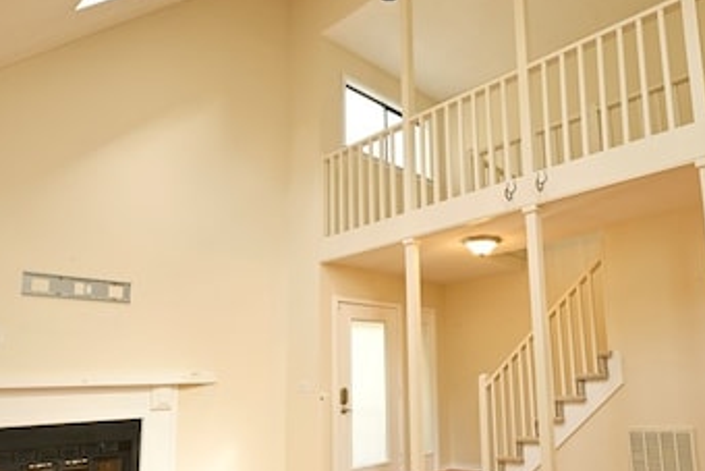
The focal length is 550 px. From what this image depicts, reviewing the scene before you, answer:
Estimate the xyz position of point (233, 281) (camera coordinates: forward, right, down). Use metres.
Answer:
(5.80, -1.12, 0.49)

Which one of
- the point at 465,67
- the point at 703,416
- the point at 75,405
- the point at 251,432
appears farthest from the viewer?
the point at 465,67

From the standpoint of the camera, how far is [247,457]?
5445mm

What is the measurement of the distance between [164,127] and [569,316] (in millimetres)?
4157

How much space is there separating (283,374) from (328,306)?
0.87 meters

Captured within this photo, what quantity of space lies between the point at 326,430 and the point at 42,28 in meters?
3.91

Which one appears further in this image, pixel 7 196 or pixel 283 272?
pixel 283 272

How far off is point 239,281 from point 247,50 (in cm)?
251

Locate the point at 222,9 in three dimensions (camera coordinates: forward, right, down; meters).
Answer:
(6.35, -1.23, -2.28)

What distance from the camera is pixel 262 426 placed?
5.62 metres

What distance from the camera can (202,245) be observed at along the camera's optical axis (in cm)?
566

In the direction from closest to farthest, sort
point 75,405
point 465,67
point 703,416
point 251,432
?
point 703,416
point 75,405
point 251,432
point 465,67

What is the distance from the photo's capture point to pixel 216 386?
17.8 feet

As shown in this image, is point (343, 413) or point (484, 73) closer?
point (343, 413)

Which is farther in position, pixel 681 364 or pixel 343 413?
pixel 343 413

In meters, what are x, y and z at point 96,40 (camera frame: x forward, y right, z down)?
(5.37, -2.06, -1.59)

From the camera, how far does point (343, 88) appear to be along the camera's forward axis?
6767 mm

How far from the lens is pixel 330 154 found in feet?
20.1

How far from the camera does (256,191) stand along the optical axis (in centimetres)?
620

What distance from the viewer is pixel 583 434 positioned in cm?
447

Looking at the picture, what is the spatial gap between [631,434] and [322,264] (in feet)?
11.3

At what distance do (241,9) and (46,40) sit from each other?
2282 millimetres

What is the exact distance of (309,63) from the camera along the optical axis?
6.62 metres
